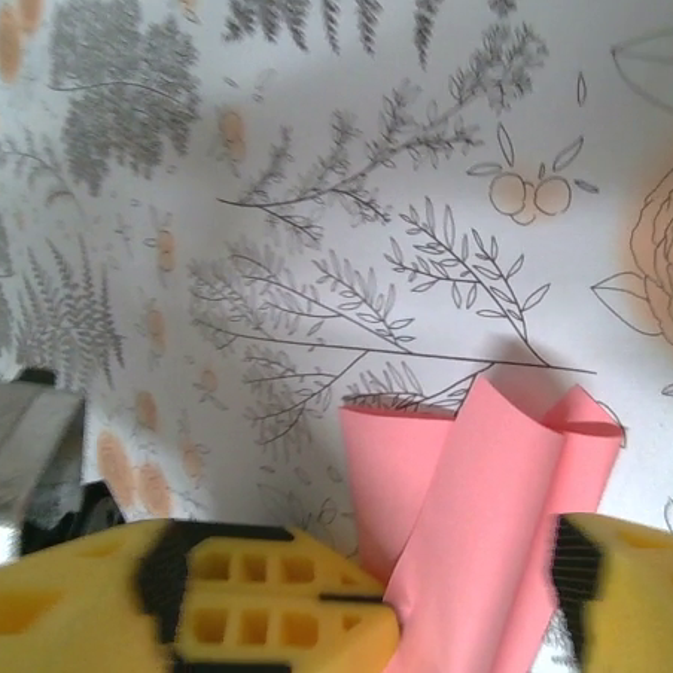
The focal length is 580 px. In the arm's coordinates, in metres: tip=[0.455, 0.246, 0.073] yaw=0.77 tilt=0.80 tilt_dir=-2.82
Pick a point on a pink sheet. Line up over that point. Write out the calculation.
Pink sheet: at (459, 496)
Going straight down, the gripper lands at: (517, 460)
Offset right in the picture ≈ -0.017 m
Offset up in the picture ≈ -0.015 m
Picture right, in the arm's axes = (cos(yaw), sin(yaw)) = (cos(0.77), sin(0.77)) = (0.718, 0.696)
Picture up, in the arm's axes = (-sin(yaw), cos(yaw)) = (-0.696, 0.718)
Move = offset right * picture right + offset up * picture up = -0.017 * (0.718, 0.696) + (-0.015) * (-0.696, 0.718) = (-0.002, -0.023) m
Goal = tip + move = (0.455, 0.246) + (-0.002, -0.023) = (0.453, 0.223) m
Distance to move = sqrt((-0.002)^2 + (-0.023)^2) = 0.023 m
Lined up before the move (within 0.02 m)? 0.023 >= 0.02, so no
